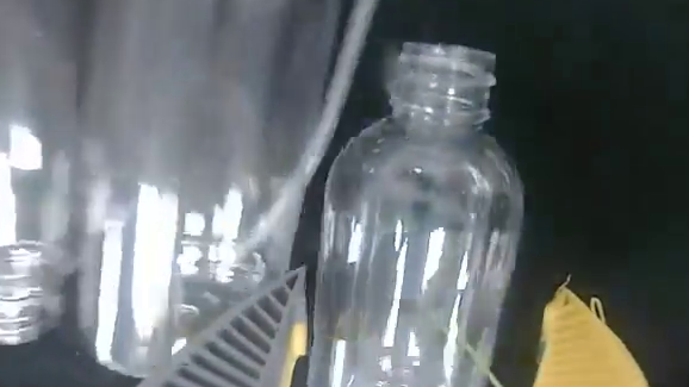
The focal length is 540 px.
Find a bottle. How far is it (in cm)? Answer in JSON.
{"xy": [216, 17], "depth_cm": 13.3}
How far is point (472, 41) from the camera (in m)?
0.129
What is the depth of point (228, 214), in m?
0.149
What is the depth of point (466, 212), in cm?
10.2
